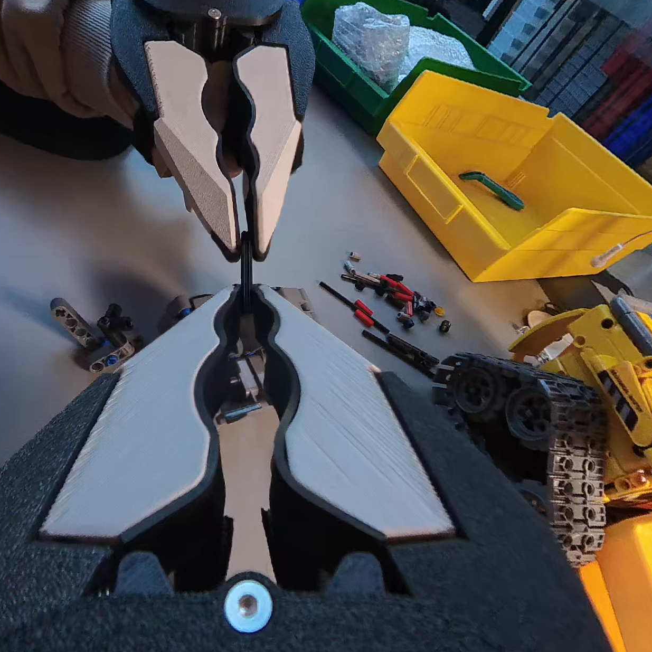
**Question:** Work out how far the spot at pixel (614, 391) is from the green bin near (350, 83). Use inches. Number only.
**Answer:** 18.7

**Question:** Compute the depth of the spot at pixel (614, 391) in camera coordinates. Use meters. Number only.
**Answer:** 0.232

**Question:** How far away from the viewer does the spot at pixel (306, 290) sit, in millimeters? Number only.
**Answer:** 321

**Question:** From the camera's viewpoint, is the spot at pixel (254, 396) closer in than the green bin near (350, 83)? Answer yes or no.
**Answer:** Yes

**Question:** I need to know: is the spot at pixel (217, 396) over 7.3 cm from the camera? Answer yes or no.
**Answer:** Yes

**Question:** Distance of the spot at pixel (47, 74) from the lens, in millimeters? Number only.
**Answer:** 246

